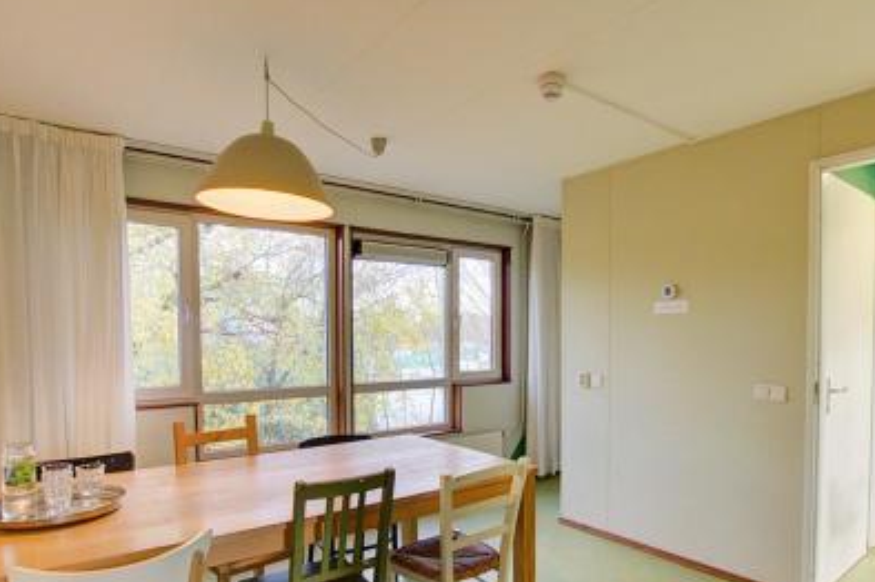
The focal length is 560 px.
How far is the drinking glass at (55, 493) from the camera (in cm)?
191.2
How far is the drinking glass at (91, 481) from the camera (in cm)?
202.1
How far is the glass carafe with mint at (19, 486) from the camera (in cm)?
185.5
